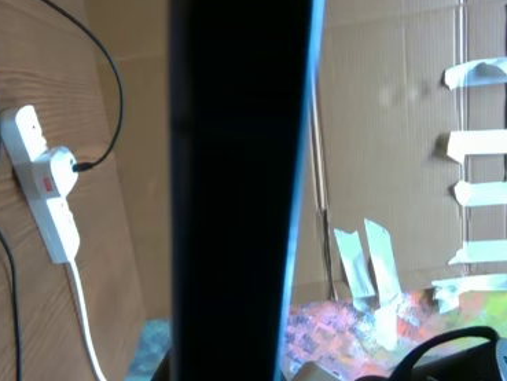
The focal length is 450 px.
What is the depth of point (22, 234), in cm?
52.2
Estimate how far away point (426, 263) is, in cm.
102.9
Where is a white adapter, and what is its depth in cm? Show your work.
Pixel: (43, 164)
Endpoints: (23, 191), (73, 171)
Size in pixels = √((73 − 23)² + (191 − 171)²) = 54 px
Real size ≈ 6.3 cm
Distance = focal length × real size / size in pixels = 450 × 6.3 / 54 = 52.5 cm
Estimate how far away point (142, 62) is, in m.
0.943
